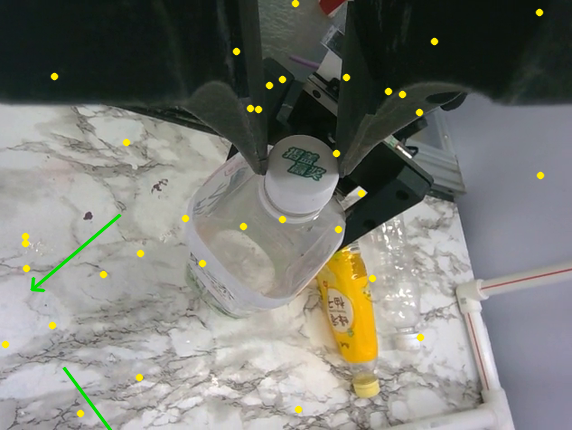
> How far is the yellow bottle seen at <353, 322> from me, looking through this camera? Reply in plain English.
The camera is separated from the yellow bottle seen at <353, 322> by 41.5 centimetres.
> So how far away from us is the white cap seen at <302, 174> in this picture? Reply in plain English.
In this image, the depth of the white cap seen at <302, 174> is roughly 14.6 centimetres.
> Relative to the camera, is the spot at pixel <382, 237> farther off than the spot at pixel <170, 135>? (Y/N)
Y
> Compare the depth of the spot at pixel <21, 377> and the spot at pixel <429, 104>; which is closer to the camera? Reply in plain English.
Between the spot at pixel <21, 377> and the spot at pixel <429, 104>, the one closer to the camera is the spot at pixel <429, 104>.
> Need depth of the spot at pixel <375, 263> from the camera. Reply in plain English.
From the viewpoint of this photo, the spot at pixel <375, 263> is 54.7 centimetres away.
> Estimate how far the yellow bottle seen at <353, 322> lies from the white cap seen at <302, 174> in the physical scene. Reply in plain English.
Going straight from the white cap seen at <302, 174> to the yellow bottle seen at <353, 322> covers 31.3 centimetres.
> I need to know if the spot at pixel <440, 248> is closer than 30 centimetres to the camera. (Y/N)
N
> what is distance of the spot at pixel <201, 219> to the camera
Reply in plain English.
The scene depth at the spot at pixel <201, 219> is 19.0 centimetres.
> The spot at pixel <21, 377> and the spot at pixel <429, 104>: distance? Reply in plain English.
In the real scene, the spot at pixel <21, 377> and the spot at pixel <429, 104> are separated by 36.3 centimetres, point to point.
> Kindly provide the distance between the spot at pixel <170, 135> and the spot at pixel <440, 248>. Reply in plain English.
The actual distance between the spot at pixel <170, 135> and the spot at pixel <440, 248> is close to 50.3 centimetres.
